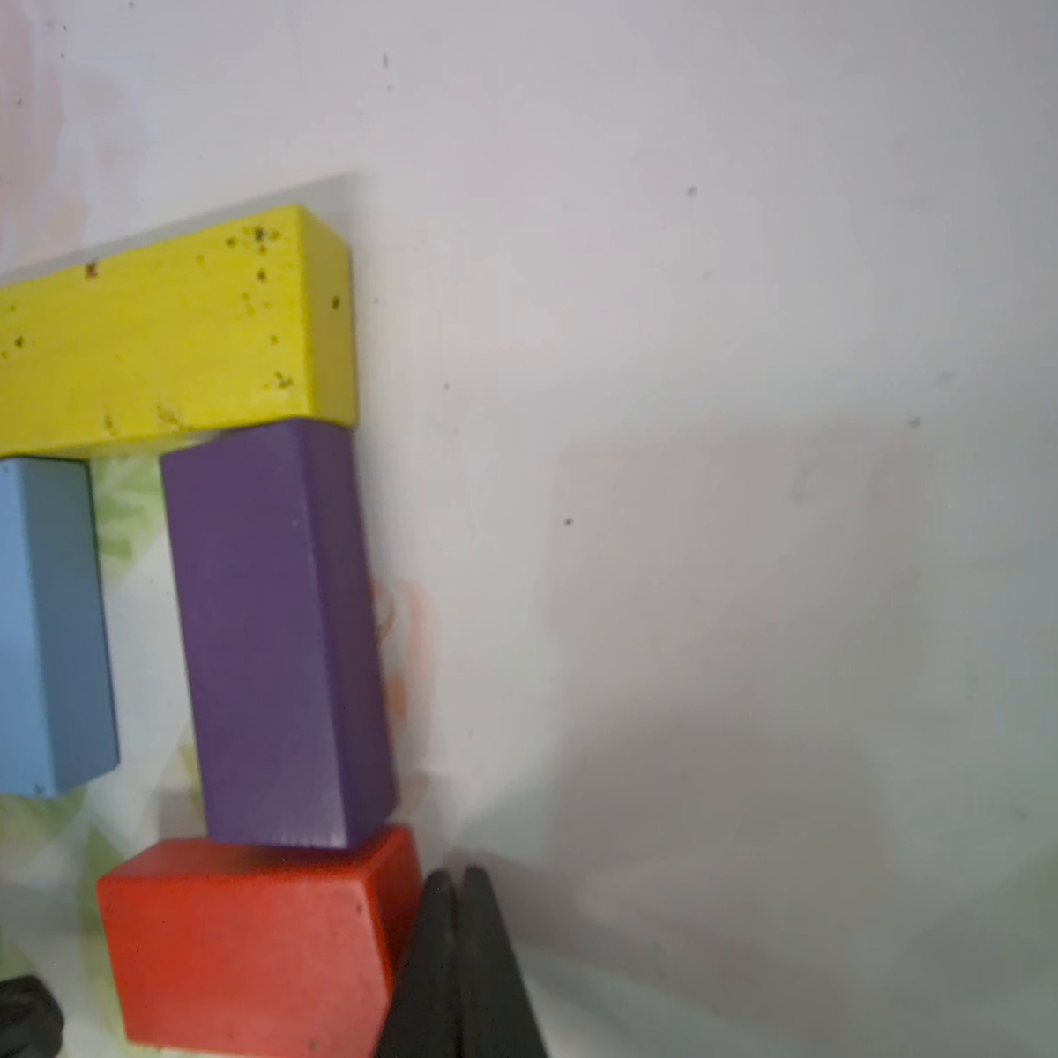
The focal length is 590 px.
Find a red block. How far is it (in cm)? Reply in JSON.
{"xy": [255, 942], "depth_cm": 9.5}
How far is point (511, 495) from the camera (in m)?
0.092
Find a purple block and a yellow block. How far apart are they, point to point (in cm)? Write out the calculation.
Purple block: at (261, 494), depth ≈ 9.1 cm
Yellow block: at (184, 336), depth ≈ 9.5 cm
Gap in the image plane ≈ 2.7 cm
Depth gap = 9.5 − 9.1 = 0.4 cm
Straight-line distance = √(gap in the image plane² + depth gap²) = √(2.7² + 0.4²) = 2.7 cm
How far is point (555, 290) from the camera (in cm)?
8.7
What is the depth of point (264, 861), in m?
0.099
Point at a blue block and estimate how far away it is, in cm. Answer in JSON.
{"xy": [14, 509], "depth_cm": 11.2}
